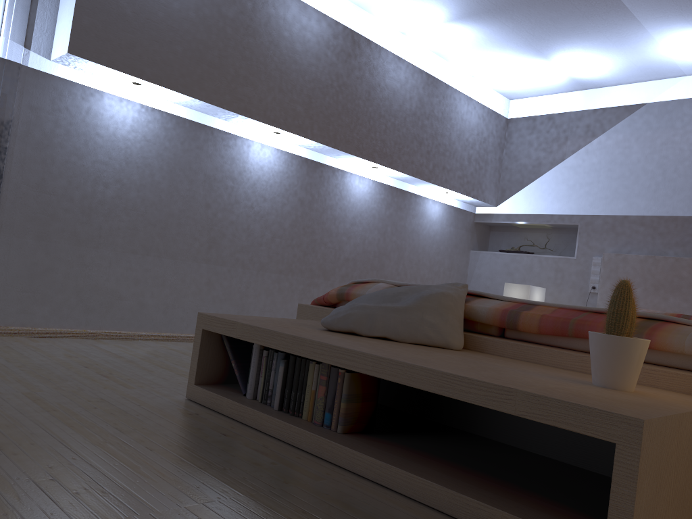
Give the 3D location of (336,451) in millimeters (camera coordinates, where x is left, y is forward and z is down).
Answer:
(24, 1567, 501)

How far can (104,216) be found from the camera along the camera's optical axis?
3.21m

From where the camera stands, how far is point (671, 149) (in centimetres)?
454

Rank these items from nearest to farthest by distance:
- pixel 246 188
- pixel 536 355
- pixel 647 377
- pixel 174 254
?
1. pixel 647 377
2. pixel 536 355
3. pixel 174 254
4. pixel 246 188

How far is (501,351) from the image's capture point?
198cm

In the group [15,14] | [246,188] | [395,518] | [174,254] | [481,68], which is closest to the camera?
[395,518]

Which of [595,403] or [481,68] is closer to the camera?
[595,403]

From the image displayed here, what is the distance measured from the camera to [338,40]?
4024 mm

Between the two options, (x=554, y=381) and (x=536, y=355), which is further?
(x=536, y=355)

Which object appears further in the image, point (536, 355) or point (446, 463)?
point (536, 355)

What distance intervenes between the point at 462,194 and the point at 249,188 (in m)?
2.08

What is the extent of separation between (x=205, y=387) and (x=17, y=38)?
2.01 metres

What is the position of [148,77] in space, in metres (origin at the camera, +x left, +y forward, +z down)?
(1.02, 3.10, -0.94)

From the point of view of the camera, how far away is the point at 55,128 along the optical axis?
301cm

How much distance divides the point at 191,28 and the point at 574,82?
3.22 m

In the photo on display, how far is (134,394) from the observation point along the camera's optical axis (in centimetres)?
206

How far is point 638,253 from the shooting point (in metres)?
4.61

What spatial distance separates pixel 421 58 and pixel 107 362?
329cm

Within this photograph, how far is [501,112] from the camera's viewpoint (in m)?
5.50

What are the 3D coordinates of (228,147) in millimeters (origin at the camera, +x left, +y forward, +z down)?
(734, 3728, -696)

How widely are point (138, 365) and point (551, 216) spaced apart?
3.78 m

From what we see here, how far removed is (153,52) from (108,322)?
4.79 feet

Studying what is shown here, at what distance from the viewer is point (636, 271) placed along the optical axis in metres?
4.51
